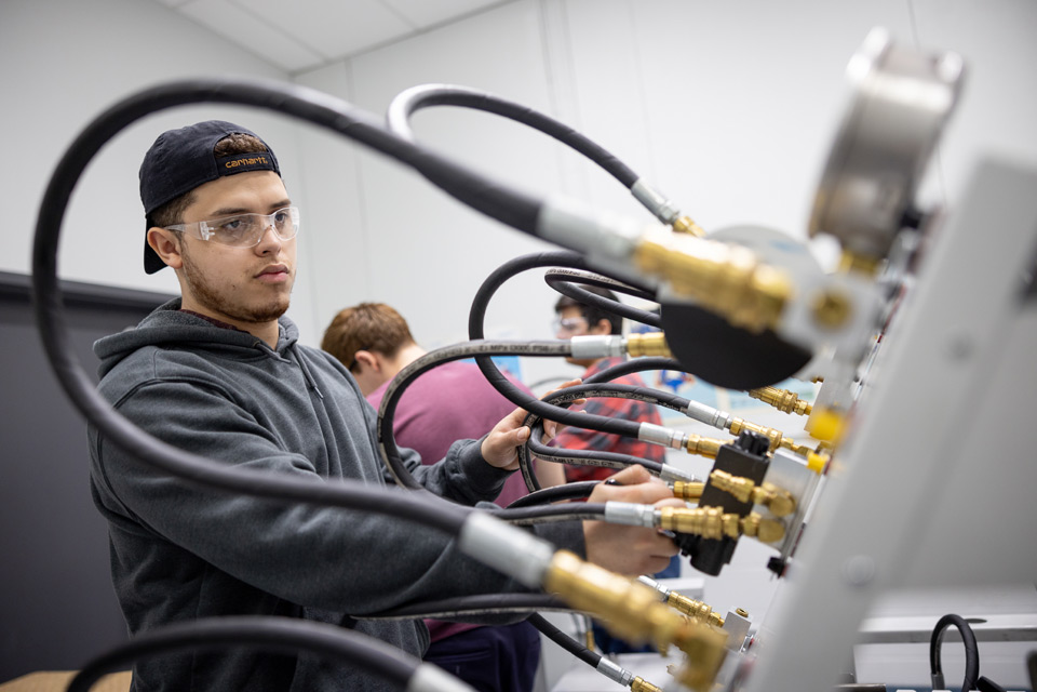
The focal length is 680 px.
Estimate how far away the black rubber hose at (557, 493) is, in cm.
65.9
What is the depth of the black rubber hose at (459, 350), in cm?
60.9
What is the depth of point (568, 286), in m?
0.744
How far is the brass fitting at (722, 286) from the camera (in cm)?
32.7
